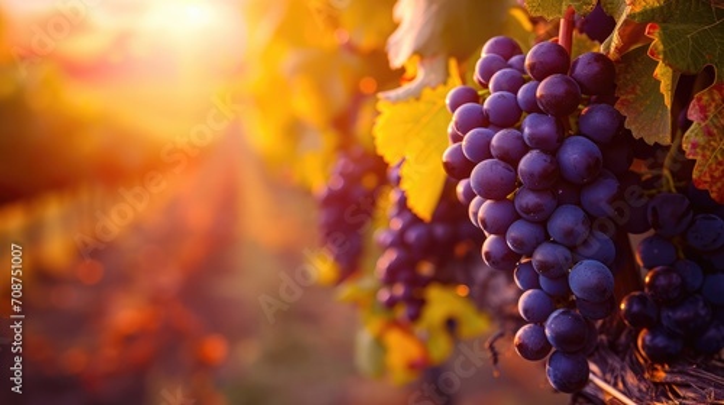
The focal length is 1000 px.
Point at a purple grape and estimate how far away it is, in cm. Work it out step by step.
Pixel: (493, 180)
Endpoints: (471, 178), (516, 180)
Size in pixels = sqrt((516 - 471)^2 + (180 - 178)^2) = 45 px
True size ≈ 1.8 cm
Depth = focal length * true size / size in pixels = 1000 * 1.8 / 45 = 40.0 cm
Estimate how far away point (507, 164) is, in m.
0.396
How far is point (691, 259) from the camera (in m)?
0.437
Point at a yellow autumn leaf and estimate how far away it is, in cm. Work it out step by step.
Pixel: (417, 143)
Endpoints: (420, 217), (423, 90)
Size in pixels = sqrt((423 - 420)^2 + (217 - 90)^2) = 127 px
True size ≈ 6.2 cm
Depth = focal length * true size / size in pixels = 1000 * 6.2 / 127 = 48.8 cm
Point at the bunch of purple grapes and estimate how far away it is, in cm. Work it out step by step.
Pixel: (548, 190)
Endpoints: (510, 39), (577, 389)
Size in pixels = sqrt((577 - 510)^2 + (389 - 39)^2) = 356 px
True size ≈ 14.0 cm
Depth = focal length * true size / size in pixels = 1000 * 14.0 / 356 = 39.3 cm
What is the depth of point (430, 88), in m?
0.490
